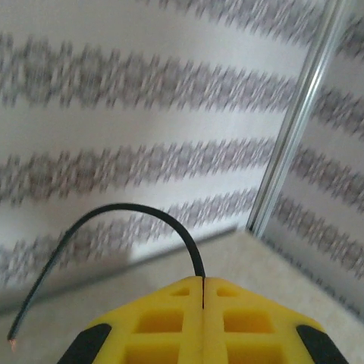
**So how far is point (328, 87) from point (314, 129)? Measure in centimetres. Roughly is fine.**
9

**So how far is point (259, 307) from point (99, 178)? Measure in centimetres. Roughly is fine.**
41

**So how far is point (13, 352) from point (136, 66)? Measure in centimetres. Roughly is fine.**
41

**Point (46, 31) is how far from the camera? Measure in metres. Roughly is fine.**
0.33

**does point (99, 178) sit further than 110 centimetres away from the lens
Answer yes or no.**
No

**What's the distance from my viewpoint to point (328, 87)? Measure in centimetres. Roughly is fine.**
60

